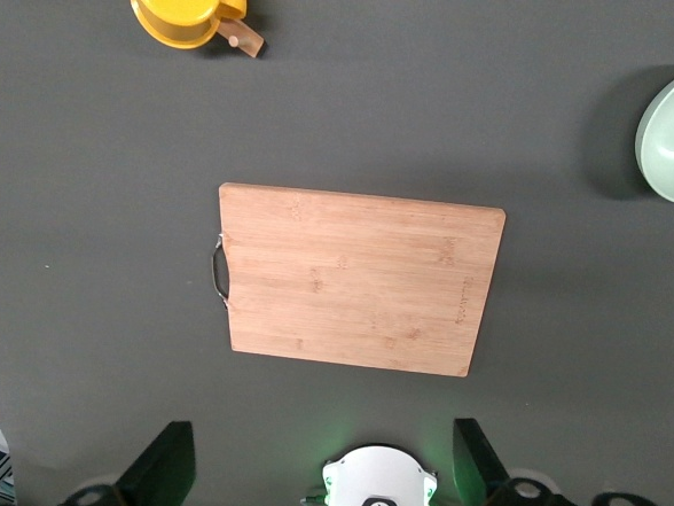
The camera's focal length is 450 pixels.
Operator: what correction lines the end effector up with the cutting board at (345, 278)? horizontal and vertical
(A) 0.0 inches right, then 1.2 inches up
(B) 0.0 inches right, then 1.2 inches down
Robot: A
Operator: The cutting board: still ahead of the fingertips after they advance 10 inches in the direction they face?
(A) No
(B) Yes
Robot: B
